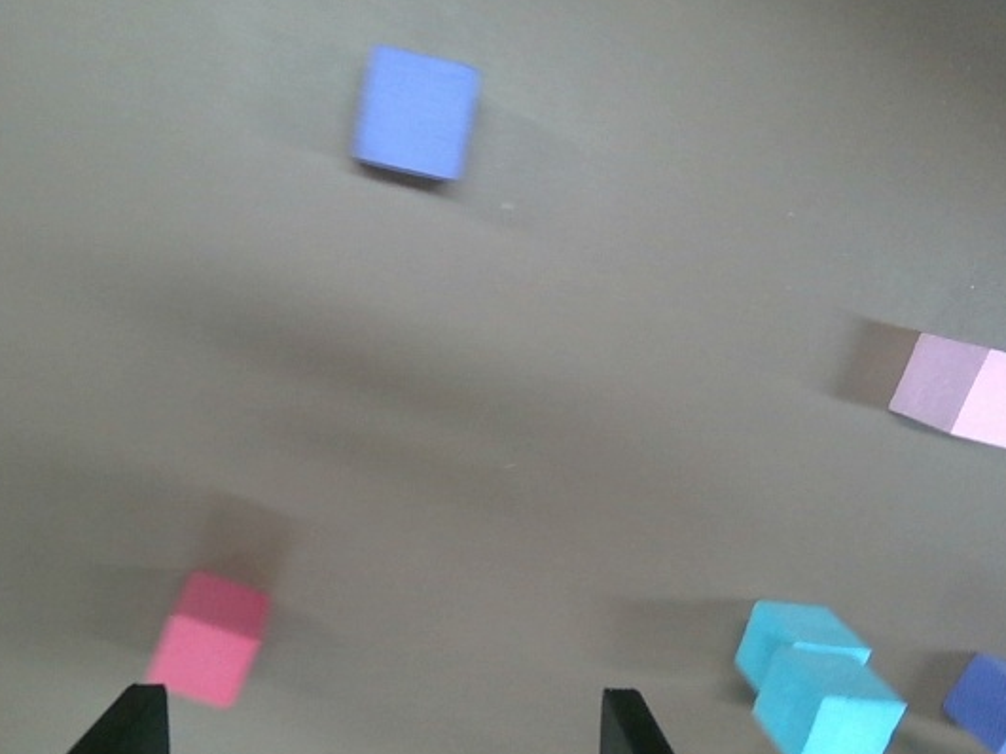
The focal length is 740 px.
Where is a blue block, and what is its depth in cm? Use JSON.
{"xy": [417, 97], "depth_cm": 39.3}
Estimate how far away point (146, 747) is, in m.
0.140
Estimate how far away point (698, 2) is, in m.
0.445
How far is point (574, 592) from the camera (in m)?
0.568
